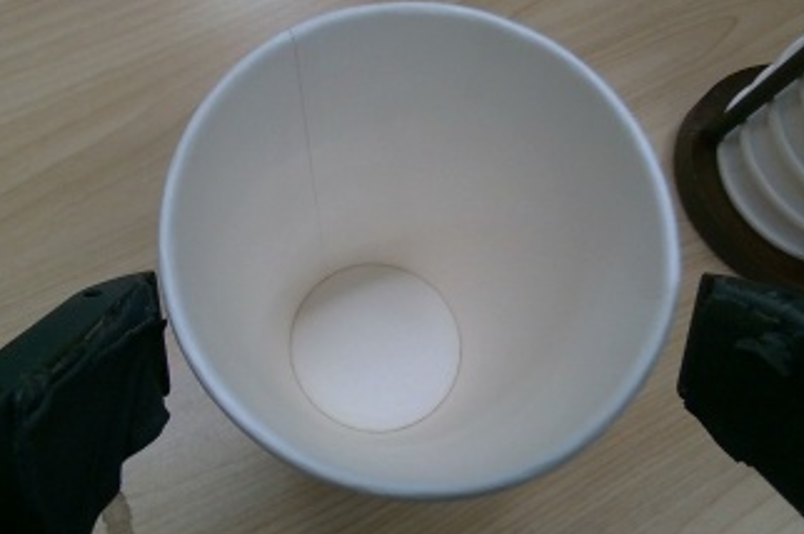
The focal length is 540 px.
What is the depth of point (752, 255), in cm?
20.1
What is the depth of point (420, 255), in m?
0.179
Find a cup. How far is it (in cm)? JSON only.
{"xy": [375, 173], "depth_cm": 14.4}
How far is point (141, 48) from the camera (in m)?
0.229
